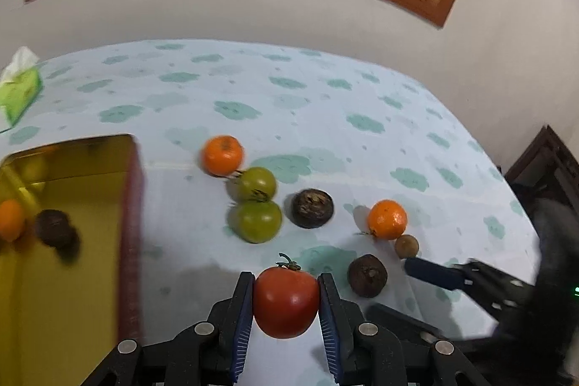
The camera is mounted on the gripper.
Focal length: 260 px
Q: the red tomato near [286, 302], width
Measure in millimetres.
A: 32 mm.
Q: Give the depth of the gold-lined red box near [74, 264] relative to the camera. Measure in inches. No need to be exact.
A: 6 in.
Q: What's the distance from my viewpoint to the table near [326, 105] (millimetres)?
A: 389 mm.
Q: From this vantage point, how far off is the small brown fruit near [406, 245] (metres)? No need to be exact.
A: 0.23 m.
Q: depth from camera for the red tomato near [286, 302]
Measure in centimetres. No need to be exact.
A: 10 cm.
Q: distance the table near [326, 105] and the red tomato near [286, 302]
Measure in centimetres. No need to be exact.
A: 36 cm.
